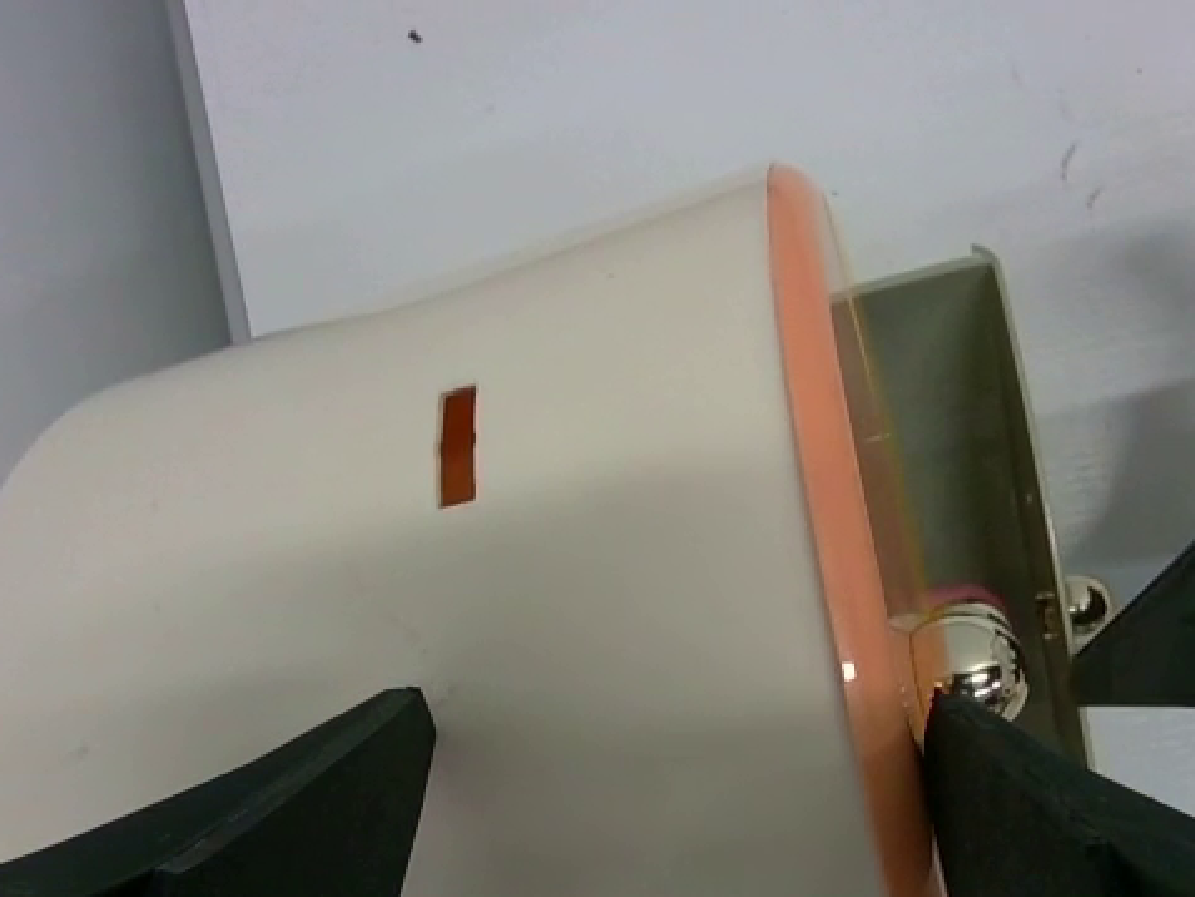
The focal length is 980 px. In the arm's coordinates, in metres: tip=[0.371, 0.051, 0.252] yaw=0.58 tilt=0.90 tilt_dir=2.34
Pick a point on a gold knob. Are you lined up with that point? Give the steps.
Gold knob: pixel (993, 670)
Going straight down, the gripper lands at: (668, 716)
Error right in the image ≈ 0.050 m
Error up in the image ≈ 0.005 m
Image right, in the arm's axes = (cos(yaw), sin(yaw)) = (cos(0.58), sin(0.58)) = (0.836, 0.548)
Image up, in the arm's axes = (-sin(yaw), cos(yaw)) = (-0.548, 0.836)
Move = error right × image right + error up × image up = 0.050 × (0.836, 0.548) + 0.005 × (-0.548, 0.836) = (0.039, 0.032) m
Target = tip + move = (0.371, 0.051) + (0.039, 0.032) = (0.410, 0.083) m
Length of the move = √(0.039² + 0.032²) = 0.050 m
Lined up (within 0.02 m)? 0.050 ≥ 0.02, so no
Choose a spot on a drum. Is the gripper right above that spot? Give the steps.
Drum: pixel (529, 620)
Going straight down, the gripper lands at: (668, 716)
Error right in the image ≈ -0.018 m
Error up in the image ≈ 0.014 m
Image right, in the arm's axes = (cos(yaw), sin(yaw)) = (cos(0.58), sin(0.58)) = (0.836, 0.548)
Image up, in the arm's axes = (-sin(yaw), cos(yaw)) = (-0.548, 0.836)
Move = error right × image right + error up × image up = -0.018 × (0.836, 0.548) + 0.014 × (-0.548, 0.836) = (-0.023, 0.002) m
Target = tip + move = (0.371, 0.051) + (-0.023, 0.002) = (0.348, 0.053) m
Length of the move = √((-0.023)² + 0.002²) = 0.023 m
Lined up (within 0.02 m)? 0.023 ≥ 0.02, so no
